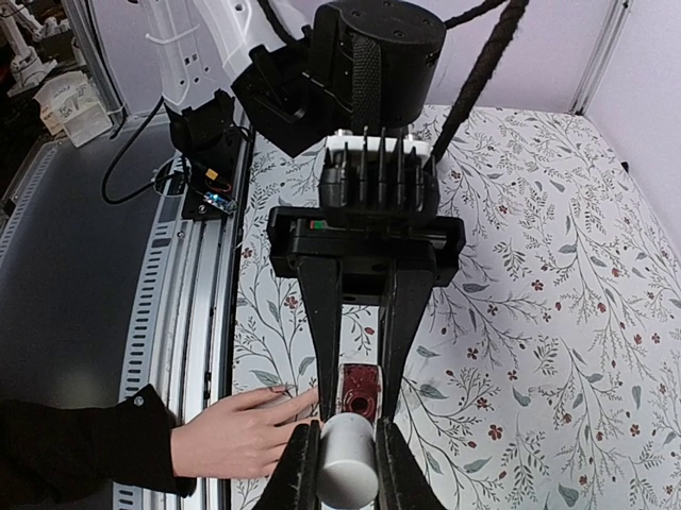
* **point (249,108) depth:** 25 centimeters
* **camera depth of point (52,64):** 82 centimeters
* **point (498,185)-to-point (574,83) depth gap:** 13 centimeters
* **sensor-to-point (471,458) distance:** 31 centimeters
